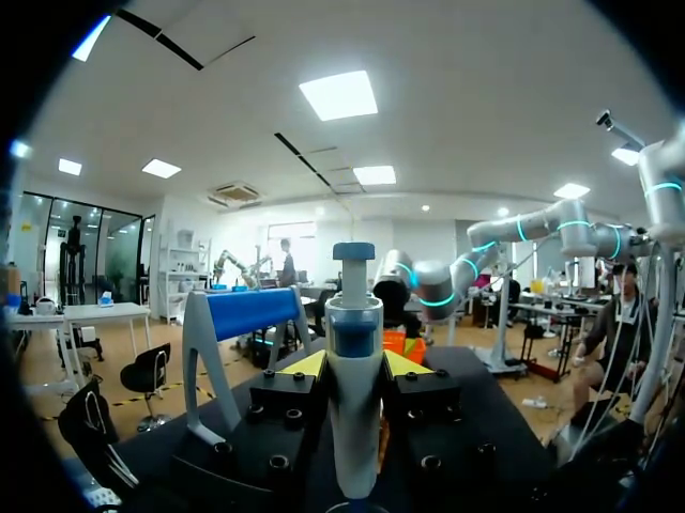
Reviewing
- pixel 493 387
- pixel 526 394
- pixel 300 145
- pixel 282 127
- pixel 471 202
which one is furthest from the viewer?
pixel 471 202

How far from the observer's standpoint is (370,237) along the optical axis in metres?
5.653

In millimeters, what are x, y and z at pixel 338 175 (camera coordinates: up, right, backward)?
(1476, -233, -3444)

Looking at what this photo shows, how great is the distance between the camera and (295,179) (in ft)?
11.451

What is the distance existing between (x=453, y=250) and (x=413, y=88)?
14.591 feet

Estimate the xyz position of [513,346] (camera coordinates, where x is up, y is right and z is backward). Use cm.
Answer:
(-124.5, 250.3, -276.1)

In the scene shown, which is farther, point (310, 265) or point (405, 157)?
point (310, 265)

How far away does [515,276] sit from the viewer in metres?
4.888

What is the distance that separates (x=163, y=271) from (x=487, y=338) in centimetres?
613.7

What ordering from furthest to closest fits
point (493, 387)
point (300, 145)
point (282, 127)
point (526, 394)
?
point (300, 145) → point (282, 127) → point (526, 394) → point (493, 387)

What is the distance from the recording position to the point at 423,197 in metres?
4.004

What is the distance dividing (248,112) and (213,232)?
379.1 centimetres

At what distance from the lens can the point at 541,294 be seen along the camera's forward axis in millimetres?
3420

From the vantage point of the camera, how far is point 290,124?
79.86 inches

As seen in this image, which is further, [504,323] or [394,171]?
[394,171]

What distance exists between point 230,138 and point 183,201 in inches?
109.57

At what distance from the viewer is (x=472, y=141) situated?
7.047 ft

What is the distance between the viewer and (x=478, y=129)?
74.49 inches

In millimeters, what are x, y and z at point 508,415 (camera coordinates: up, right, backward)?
(-331, 348, -337)

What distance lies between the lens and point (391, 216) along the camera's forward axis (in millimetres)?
5399

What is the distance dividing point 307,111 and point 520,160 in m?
2.807

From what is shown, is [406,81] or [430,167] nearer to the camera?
[406,81]

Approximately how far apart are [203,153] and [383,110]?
235.6cm
